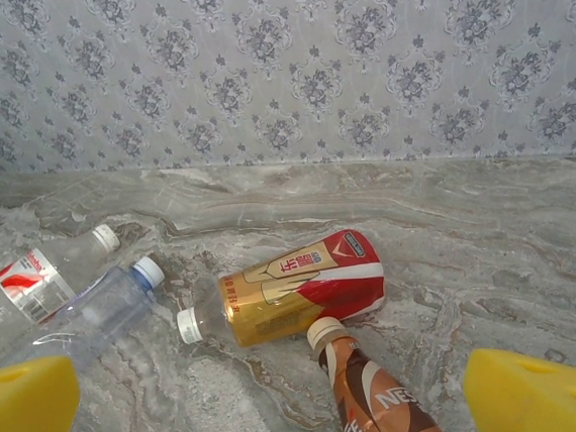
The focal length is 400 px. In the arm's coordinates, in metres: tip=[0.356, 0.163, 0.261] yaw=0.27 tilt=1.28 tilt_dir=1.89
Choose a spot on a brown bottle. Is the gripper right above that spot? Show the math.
Brown bottle: at (388, 428)
Where the gripper would land: below the image
Gap right in the image ≈ 0.042 m
Gap up in the image ≈ 0.048 m
Image right, in the arm's axes = (cos(yaw), sin(yaw)) = (cos(0.27), sin(0.27)) = (0.964, 0.267)
Image up, in the arm's axes = (-sin(yaw), cos(yaw)) = (-0.267, 0.964)
Move = gap right · image right + gap up · image up = 0.042 · (0.964, 0.267) + 0.048 · (-0.267, 0.964) = (0.028, 0.057) m
New position = tip + move = (0.356, 0.163) + (0.028, 0.057) = (0.384, 0.220) m
Length of the move = √(0.028² + 0.057²) = 0.064 m
Lined up (within 0.02 m)? 0.064 ≥ 0.02, so no
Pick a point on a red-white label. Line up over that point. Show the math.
Red-white label: at (30, 282)
Where the gripper would land: below the image
Gap right in the image ≈ -0.269 m
Gap up in the image ≈ 0.207 m
Image right, in the arm's axes = (cos(yaw), sin(yaw)) = (cos(0.27), sin(0.27)) = (0.964, 0.267)
Image up, in the arm's axes = (-sin(yaw), cos(yaw)) = (-0.267, 0.964)
Move = gap right · image right + gap up · image up = -0.269 · (0.964, 0.267) + 0.207 · (-0.267, 0.964) = (-0.315, 0.128) m
New position = tip + move = (0.356, 0.163) + (-0.315, 0.128) = (0.041, 0.291) m
Length of the move = √((-0.315)² + 0.128²) = 0.340 m
Lined up already (within 0.02 m)? 0.340 ≥ 0.02, so no
